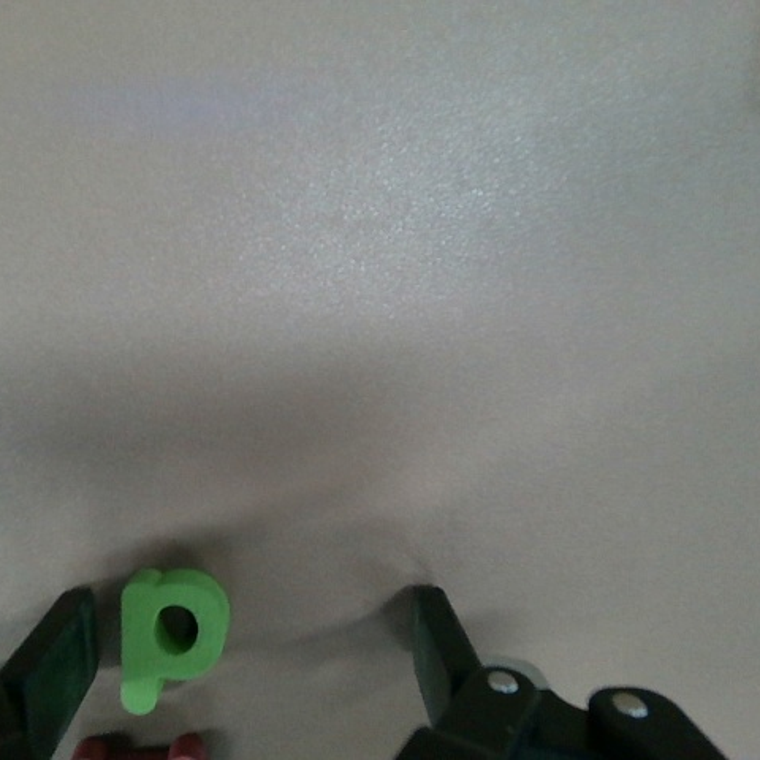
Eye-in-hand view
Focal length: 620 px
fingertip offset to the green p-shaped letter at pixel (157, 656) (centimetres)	left: 2.1; down: 0.0; back: 2.4
